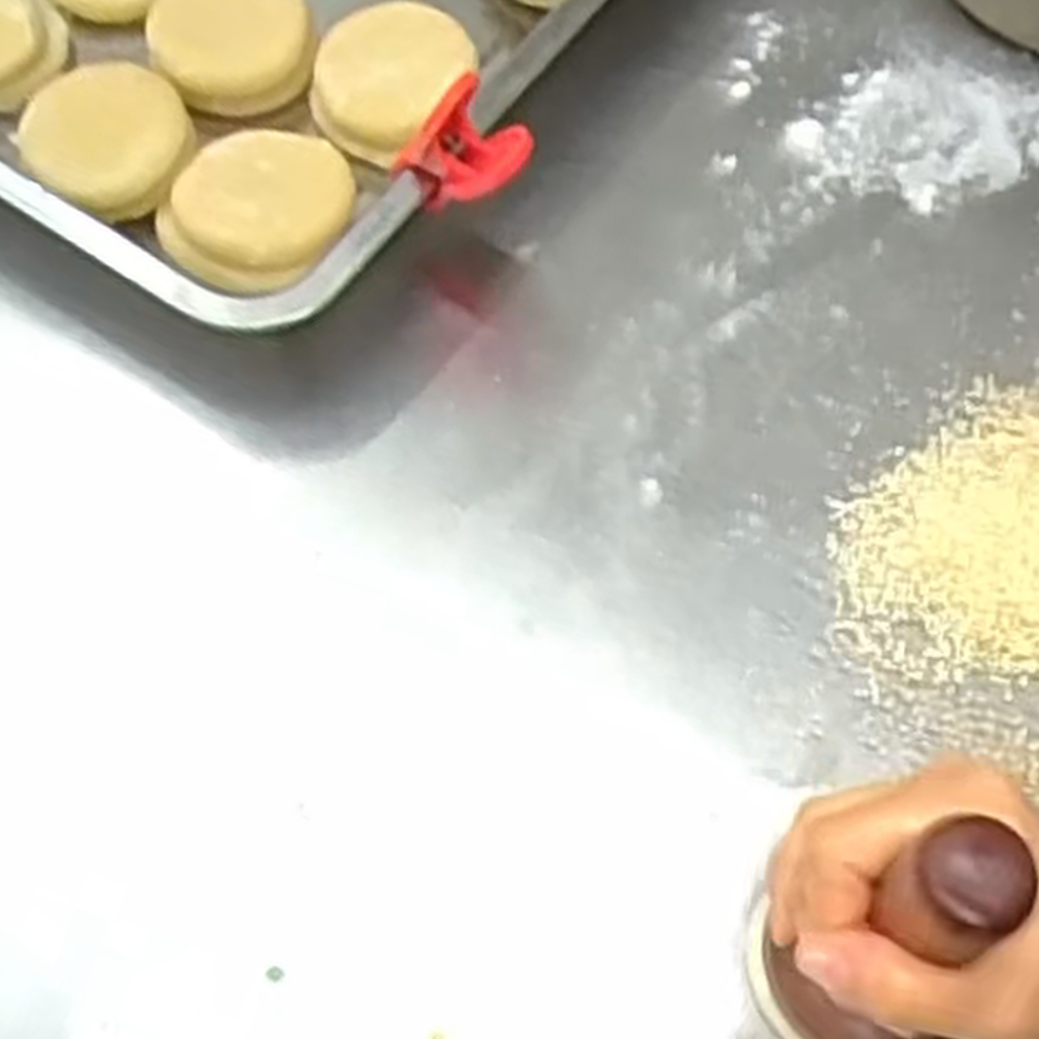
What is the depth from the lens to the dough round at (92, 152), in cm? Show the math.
Opposite edges: (37, 92), (176, 176)
Physical size parallel to the image plane: about 5.9 cm
Size in pixels = sqrt((176 - 37)^2 + (176 - 92)^2) = 162 px
Focal length: about 1370 px
Distance from the camera = focal length * physical size / size in pixels = 1370 * 5.9 / 162 = 49.9 cm
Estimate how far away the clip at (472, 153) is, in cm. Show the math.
Opposite edges: (431, 207), (520, 124)
Physical size parallel to the image plane: about 4.1 cm
Size in pixels = sqrt((520 - 431)^2 + (207 - 124)^2) = 122 px
Distance from the camera = focal length * physical size / size in pixels = 1370 * 4.1 / 122 = 46.0 cm
